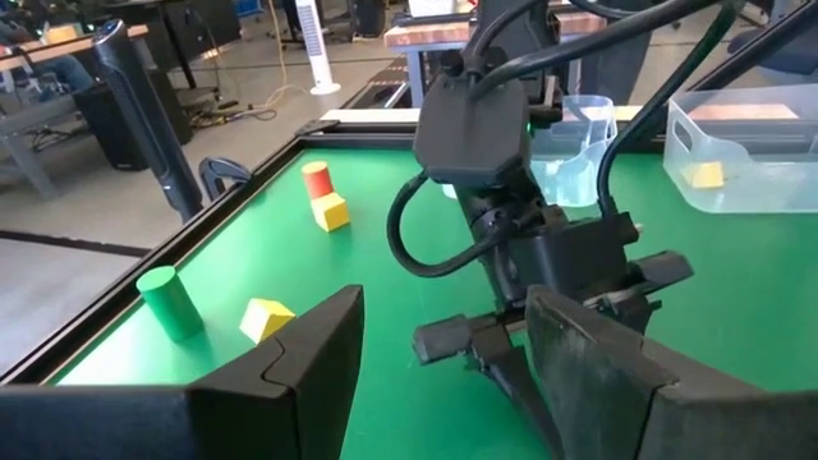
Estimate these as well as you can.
> Let me know the depth of the yellow block near <330, 211>.
463 mm
> lateral delta fingertips to the red cylinder
left by 123 mm
> do i go right to grab the yellow block near <330, 211>? (Y/N)
N
